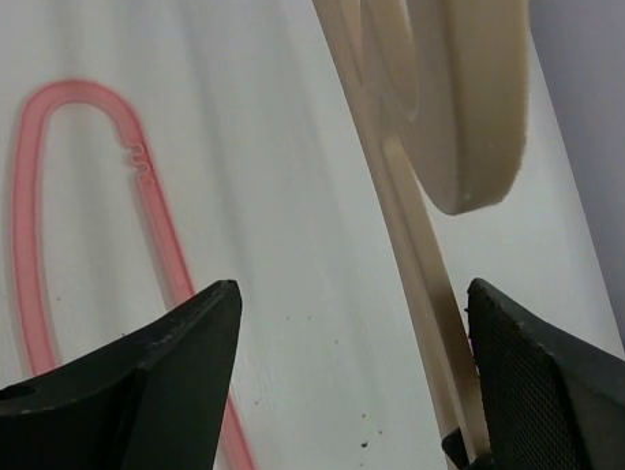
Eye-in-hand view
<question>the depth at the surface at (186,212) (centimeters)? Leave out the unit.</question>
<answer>41.3</answer>
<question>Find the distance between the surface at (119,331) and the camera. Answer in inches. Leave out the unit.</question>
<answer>14.6</answer>
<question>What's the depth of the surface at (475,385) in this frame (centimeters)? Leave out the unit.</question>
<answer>13.7</answer>
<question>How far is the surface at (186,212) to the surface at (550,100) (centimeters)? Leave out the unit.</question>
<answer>56.9</answer>
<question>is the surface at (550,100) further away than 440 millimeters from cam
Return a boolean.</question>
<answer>True</answer>
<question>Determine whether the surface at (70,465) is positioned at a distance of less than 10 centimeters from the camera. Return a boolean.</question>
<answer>True</answer>
